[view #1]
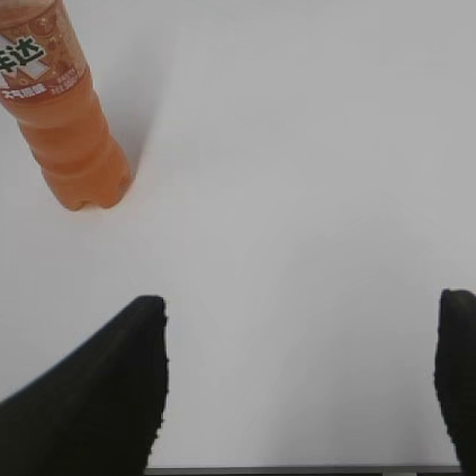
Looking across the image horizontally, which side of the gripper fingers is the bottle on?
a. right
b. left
b.
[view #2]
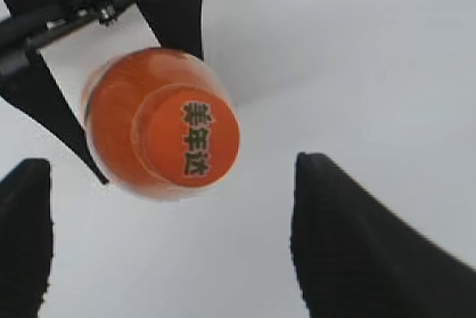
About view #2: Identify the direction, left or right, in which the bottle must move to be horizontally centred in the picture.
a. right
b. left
a.
